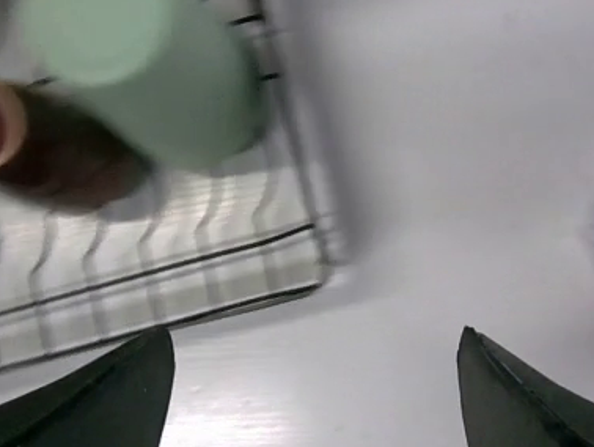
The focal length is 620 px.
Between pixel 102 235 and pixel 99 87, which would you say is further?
pixel 102 235

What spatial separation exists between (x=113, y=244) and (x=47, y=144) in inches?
3.92

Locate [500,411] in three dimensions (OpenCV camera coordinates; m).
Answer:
(0.036, 0.033, 0.105)

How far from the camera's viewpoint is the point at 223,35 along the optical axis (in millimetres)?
292

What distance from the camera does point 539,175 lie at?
36.6 centimetres

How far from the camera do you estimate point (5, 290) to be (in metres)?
0.40

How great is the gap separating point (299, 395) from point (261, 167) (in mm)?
141

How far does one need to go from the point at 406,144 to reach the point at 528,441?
30.1 cm

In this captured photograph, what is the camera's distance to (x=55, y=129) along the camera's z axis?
306mm

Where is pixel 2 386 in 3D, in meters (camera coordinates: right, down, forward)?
(-0.191, 0.106, 0.404)

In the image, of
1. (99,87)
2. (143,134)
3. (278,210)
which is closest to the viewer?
(99,87)

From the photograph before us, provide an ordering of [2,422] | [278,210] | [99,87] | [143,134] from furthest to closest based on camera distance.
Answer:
1. [278,210]
2. [143,134]
3. [99,87]
4. [2,422]

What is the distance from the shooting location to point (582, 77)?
0.37 metres

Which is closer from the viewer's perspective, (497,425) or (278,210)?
(497,425)

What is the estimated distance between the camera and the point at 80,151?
0.33 m

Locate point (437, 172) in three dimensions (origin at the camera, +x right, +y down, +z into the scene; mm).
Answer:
(86, -31, 374)

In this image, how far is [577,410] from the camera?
3.54 inches

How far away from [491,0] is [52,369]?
0.36m

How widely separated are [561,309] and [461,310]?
0.06 m

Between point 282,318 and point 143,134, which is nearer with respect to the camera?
point 143,134

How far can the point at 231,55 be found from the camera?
0.979 feet

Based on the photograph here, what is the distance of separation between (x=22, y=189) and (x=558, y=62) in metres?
0.31

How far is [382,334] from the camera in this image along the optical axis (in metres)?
0.37
